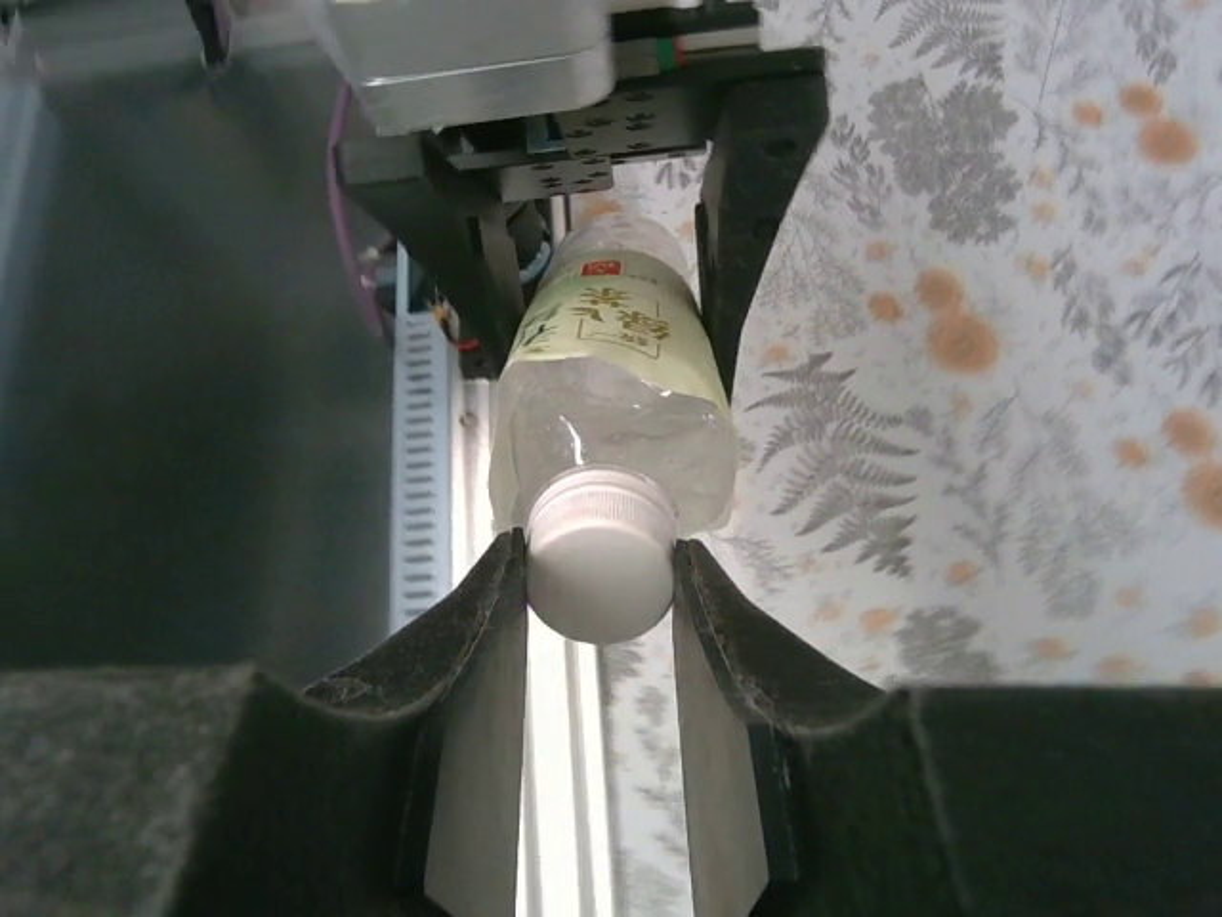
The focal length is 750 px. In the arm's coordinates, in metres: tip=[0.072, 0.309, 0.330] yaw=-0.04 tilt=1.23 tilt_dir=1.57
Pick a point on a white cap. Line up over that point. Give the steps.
White cap: at (604, 524)
Spot straight below the gripper: (605, 552)
Gap right in the image ≈ 0.002 m
Gap up in the image ≈ 0.002 m
Image right, in the arm's axes = (cos(yaw), sin(yaw)) = (cos(-0.04), sin(-0.04)) = (0.999, -0.040)
Image up, in the arm's axes = (-sin(yaw), cos(yaw)) = (0.040, 0.999)
Move = gap right × image right + gap up × image up = 0.002 × (0.999, -0.040) + 0.002 × (0.040, 0.999) = (0.002, 0.002) m
Target = tip + move = (0.072, 0.309) + (0.002, 0.002) = (0.074, 0.311) m
Length of the move = √(0.002² + 0.002²) = 0.003 m
Lined up to begin with (within 0.02 m)? 0.003 < 0.02, so yes
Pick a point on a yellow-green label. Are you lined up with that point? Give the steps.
Yellow-green label: at (621, 310)
Spot straight below the gripper: (605, 552)
Gap right in the image ≈ 0.001 m
Gap up in the image ≈ 0.071 m
Image right, in the arm's axes = (cos(yaw), sin(yaw)) = (cos(-0.04), sin(-0.04)) = (0.999, -0.040)
Image up, in the arm's axes = (-sin(yaw), cos(yaw)) = (0.040, 0.999)
Move = gap right × image right + gap up × image up = 0.001 × (0.999, -0.040) + 0.071 × (0.040, 0.999) = (0.004, 0.071) m
Target = tip + move = (0.072, 0.309) + (0.004, 0.071) = (0.076, 0.380) m
Length of the move = √(0.004² + 0.071²) = 0.071 m
Lined up (within 0.02 m)? 0.071 ≥ 0.02, so no
